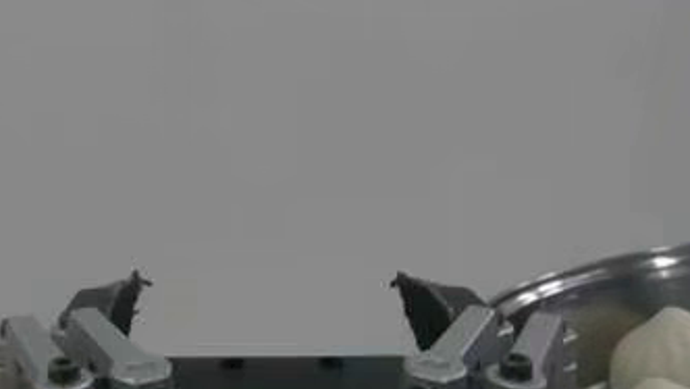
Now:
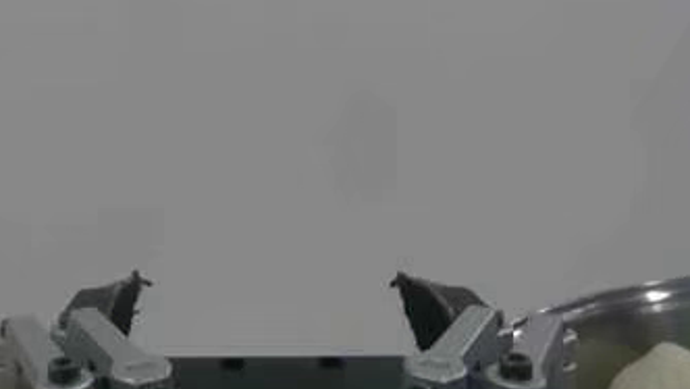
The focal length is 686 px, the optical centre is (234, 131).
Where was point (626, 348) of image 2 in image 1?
[631, 312]
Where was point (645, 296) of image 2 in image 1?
[652, 262]
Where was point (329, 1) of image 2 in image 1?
out of view
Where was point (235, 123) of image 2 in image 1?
[246, 92]
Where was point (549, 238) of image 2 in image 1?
[557, 206]
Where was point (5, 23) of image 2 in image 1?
out of view
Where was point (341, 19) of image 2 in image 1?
out of view
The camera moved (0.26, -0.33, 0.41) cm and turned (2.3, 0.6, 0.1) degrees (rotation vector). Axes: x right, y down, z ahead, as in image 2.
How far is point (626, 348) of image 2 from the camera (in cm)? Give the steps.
Same point in image 1: (631, 312)
Lens distortion: small
Corrected for the turn = (631, 312) rotated by (-2.3, -0.6, -0.1) degrees = (626, 340)
Disparity in y = 340 - 348 = -8 px, too small to triangulate
Depth by eye ~ 41.0 cm
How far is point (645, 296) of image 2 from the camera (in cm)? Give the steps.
Same point in image 1: (652, 262)
Lens distortion: small
Corrected for the turn = (652, 262) rotated by (-2.3, -0.6, -0.1) degrees = (646, 289)
Disparity in y = 289 - 296 = -7 px, too small to triangulate
Depth by eye ~ 41.5 cm
